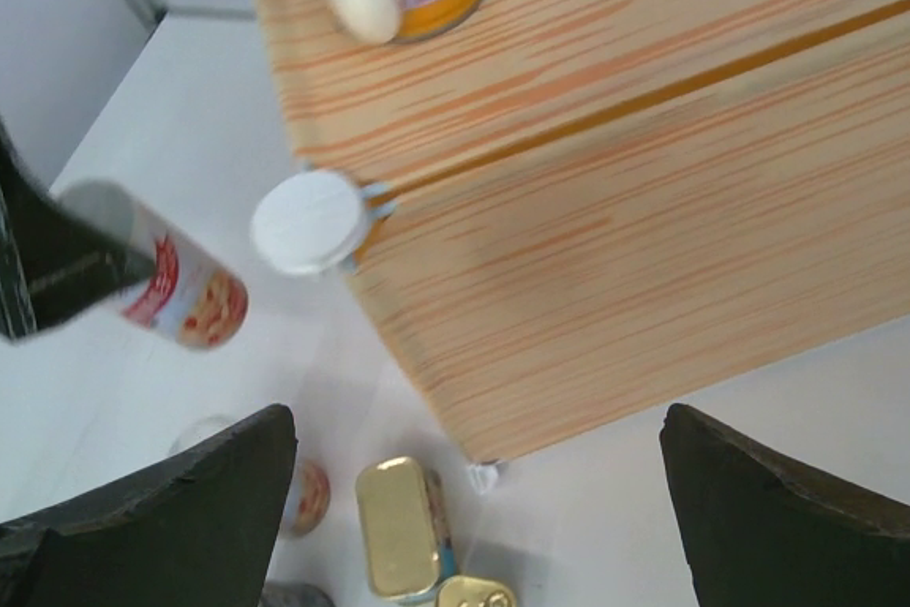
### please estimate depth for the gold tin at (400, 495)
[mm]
433 mm

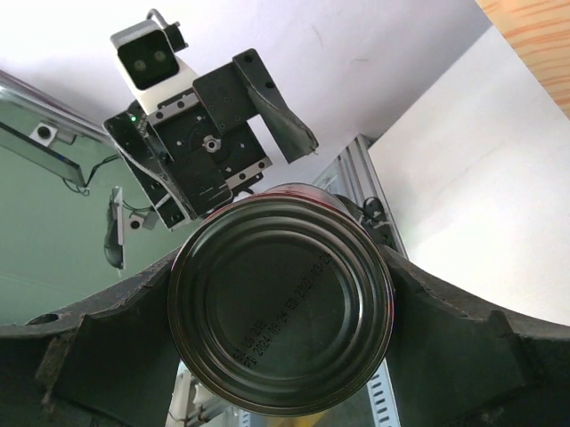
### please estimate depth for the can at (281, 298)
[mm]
111 mm

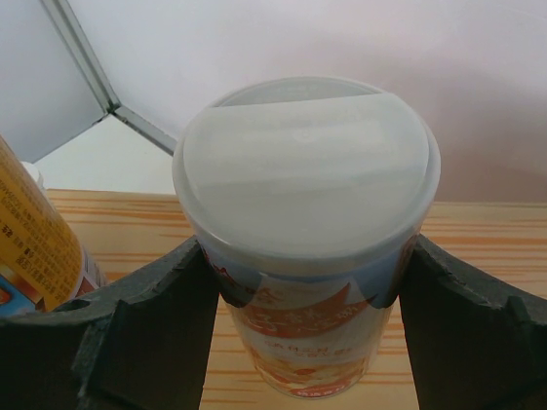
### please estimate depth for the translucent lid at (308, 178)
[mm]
87 mm

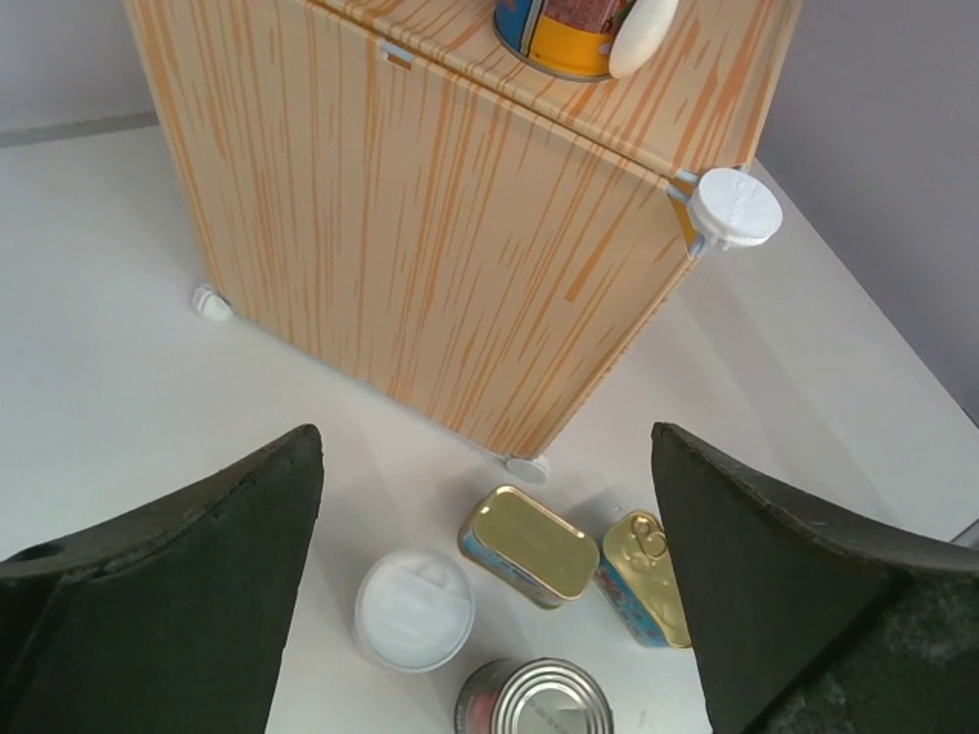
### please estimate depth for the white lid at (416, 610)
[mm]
327 mm

